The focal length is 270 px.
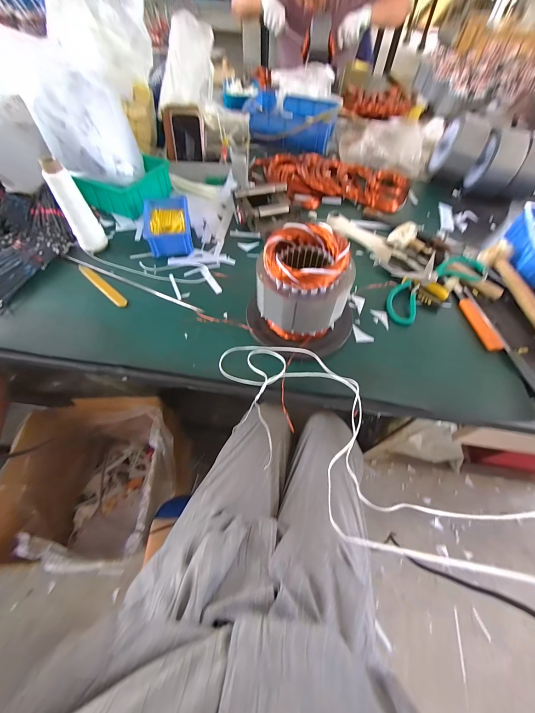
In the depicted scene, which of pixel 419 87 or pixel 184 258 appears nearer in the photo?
pixel 184 258

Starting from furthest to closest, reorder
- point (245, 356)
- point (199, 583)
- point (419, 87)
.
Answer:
point (419, 87)
point (245, 356)
point (199, 583)

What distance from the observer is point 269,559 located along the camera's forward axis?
1.333ft

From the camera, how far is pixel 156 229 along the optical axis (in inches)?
24.53

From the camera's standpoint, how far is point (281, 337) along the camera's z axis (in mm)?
499

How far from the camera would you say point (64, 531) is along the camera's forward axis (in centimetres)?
87.5

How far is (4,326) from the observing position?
53.8 centimetres

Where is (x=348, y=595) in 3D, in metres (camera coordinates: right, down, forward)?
(0.113, 0.334, 0.384)

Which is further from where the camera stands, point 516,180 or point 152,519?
point 516,180

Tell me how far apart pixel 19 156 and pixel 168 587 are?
971 millimetres

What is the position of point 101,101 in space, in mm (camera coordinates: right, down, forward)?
(-362, -557, 599)

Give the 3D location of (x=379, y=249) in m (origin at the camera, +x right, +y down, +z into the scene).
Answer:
(0.259, -0.247, 0.633)

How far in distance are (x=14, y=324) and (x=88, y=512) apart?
0.692 m

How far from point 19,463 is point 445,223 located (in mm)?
1269

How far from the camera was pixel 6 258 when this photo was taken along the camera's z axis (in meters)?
0.563

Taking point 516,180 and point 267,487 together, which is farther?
point 516,180

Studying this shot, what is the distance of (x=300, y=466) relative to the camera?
0.587 metres

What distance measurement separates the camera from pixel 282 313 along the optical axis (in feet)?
1.404

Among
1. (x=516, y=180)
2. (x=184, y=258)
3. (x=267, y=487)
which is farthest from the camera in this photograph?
(x=516, y=180)

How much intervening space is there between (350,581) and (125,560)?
47.0 cm

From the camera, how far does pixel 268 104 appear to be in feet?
3.283

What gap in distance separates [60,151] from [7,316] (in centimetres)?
37.5

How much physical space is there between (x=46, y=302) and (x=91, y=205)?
31.1 centimetres
